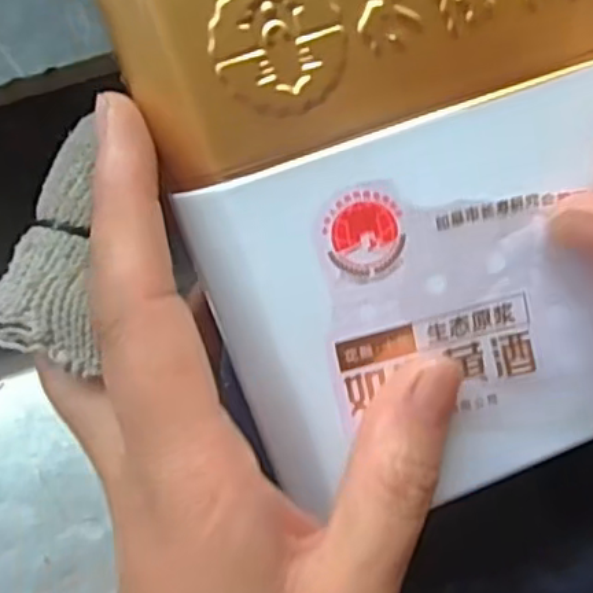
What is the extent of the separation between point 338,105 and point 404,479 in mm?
80

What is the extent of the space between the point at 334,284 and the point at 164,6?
67 mm

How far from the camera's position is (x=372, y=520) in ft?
0.544

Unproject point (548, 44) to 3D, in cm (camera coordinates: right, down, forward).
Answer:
(5.5, -5.5, 15.9)

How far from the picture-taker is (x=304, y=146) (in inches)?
6.31

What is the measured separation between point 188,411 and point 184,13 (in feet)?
0.256

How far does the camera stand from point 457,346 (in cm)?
17.7

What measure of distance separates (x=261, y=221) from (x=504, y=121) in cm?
5.8

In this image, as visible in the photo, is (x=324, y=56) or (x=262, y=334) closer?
(x=324, y=56)

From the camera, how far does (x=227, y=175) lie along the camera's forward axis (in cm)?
16.1

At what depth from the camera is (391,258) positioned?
0.169 meters

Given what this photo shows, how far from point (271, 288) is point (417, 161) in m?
0.042

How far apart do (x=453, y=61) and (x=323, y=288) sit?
57 millimetres

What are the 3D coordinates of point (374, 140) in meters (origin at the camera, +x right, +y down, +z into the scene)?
(0.016, -0.033, 0.161)

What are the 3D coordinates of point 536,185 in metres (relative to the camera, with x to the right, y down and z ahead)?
(0.054, -0.025, 0.167)

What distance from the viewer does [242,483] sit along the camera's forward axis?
161 millimetres

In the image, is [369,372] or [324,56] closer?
[324,56]

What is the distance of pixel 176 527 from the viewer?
0.516 ft

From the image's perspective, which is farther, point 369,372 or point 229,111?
point 369,372

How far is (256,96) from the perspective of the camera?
155 mm

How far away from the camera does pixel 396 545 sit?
16.5 centimetres
